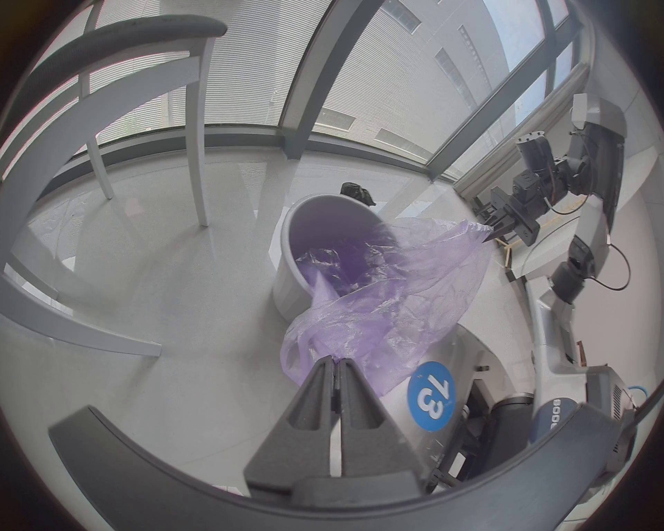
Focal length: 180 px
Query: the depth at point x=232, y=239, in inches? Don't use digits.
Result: Seventeen inches
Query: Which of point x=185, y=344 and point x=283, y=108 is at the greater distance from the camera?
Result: Point x=283, y=108
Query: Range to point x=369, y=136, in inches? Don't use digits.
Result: Thirty-six inches
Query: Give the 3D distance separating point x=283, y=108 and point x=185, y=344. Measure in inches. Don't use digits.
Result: Thirty-four inches
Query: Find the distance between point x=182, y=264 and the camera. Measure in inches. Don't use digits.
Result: Thirteen inches
